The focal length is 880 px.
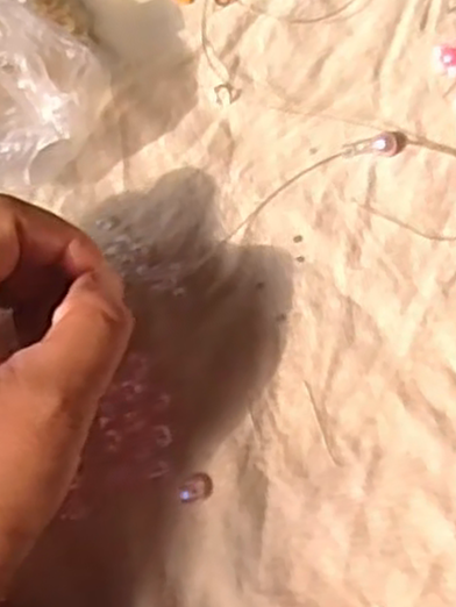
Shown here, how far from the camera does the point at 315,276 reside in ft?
1.102

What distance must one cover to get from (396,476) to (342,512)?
0.077 feet

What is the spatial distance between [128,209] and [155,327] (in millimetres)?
48

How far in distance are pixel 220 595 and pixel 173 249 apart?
0.128m

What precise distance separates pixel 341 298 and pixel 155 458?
92mm

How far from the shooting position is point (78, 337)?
260 mm

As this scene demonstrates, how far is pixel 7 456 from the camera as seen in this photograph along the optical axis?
24.1cm

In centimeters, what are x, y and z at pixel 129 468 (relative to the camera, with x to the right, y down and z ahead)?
(-3.5, 5.8, 31.3)

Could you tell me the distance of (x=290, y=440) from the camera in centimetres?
32.3

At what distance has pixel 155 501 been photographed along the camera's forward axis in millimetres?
313

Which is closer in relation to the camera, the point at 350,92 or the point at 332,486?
the point at 332,486

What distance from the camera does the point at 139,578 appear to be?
0.999ft

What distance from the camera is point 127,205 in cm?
34.2

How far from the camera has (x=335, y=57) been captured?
356 millimetres

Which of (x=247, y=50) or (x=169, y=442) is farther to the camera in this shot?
(x=247, y=50)

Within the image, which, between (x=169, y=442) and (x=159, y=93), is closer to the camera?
(x=169, y=442)

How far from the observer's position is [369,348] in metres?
0.329

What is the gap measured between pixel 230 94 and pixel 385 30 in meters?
0.069

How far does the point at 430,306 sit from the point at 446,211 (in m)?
0.039

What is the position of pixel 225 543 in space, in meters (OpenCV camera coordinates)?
(-0.001, 0.084, 0.310)

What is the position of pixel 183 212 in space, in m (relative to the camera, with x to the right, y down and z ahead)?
(-0.017, -0.035, 0.341)
